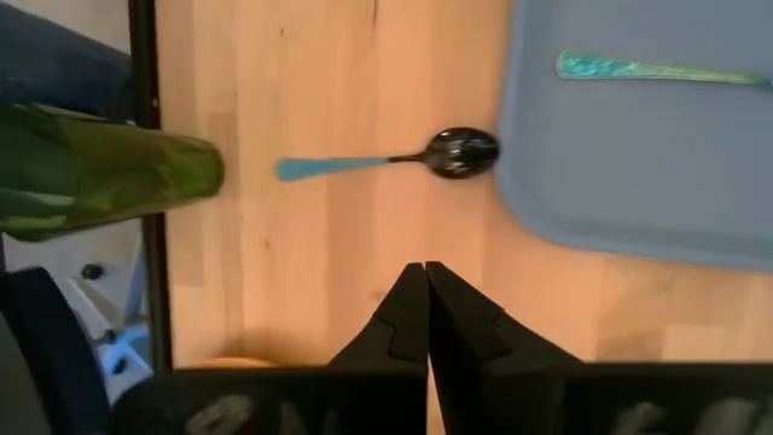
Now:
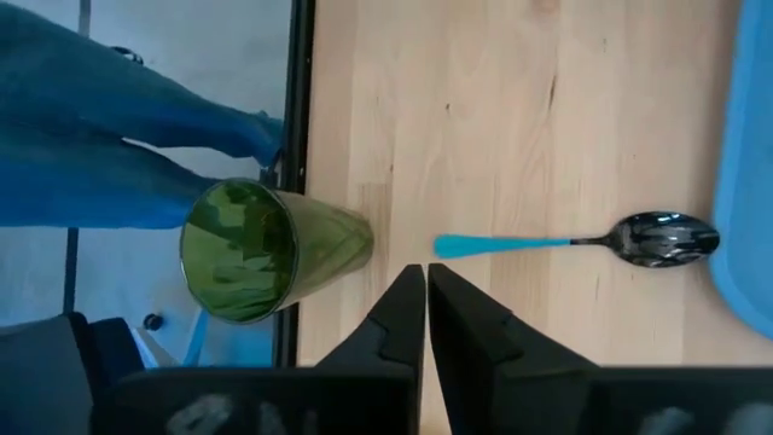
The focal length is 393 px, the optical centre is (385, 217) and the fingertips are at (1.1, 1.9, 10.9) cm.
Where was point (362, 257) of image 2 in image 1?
[214, 185]
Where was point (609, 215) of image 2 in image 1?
[423, 133]
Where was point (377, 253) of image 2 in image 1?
[228, 180]
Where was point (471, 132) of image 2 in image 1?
[304, 56]
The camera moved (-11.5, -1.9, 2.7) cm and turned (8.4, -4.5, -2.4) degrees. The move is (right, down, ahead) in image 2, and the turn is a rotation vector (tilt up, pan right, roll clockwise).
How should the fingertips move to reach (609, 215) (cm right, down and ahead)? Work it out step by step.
In image 1: (423, 133)
Lens distortion: small
With the camera's turn undone = (423, 133) rotated by (-8.4, 4.5, 2.4) degrees = (456, 194)
Shift in x = 456 - 609 = -153 px
Pixels from centre = 456 - 385 = 71 px
Depth = (focal length * move right - pixels from centre * move ahead) / shift = (393 * (-11.5) - 71 * 2.7) / (-153) = (-4519.5 - 191.7) / (-153) = -4711.2 / (-153) = 30.8 cm
Right of the camera ~ 17.7 cm
Down from the camera ~ -0.2 cm
Offset = (right, down, depth) - fingertips = (17.7, -0.2, 30.8) - (1.1, 1.9, 10.9) = (16.6, -2.1, 19.9) cm
Is that point where the fingertips would close? no
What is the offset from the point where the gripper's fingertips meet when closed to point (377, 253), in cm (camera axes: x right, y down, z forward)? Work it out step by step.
In image 1: (228, 180)
Lens distortion: small
With the camera's turn undone = (228, 180) rotated by (-8.4, 4.5, 2.4) degrees = (264, 232)
Shift in x = 264 - 377 = -113 px
Pixels from centre = 264 - 385 = -121 px
Depth = (focal length * move right - pixels from centre * move ahead) / shift = (393 * (-11.5) - (-121) * 2.7) / (-113) = (-4519.5 - (-326.7)) / (-113) = -4192.8 / (-113) = 37.1 cm
Right of the camera = (x - centre x) * depth / focal length = (377 - 385) * 37.1 / 393 = -0.8 cm
Down from the camera = (y - centre y) * depth / focal length = (253 - 217) * 37.1 / 393 = 3.4 cm
Offset = (right, down, depth) - fingertips = (-0.8, 3.4, 37.1) - (1.1, 1.9, 10.9) = (-1.9, 1.5, 26.2) cm
Is that point where the fingertips would close? no
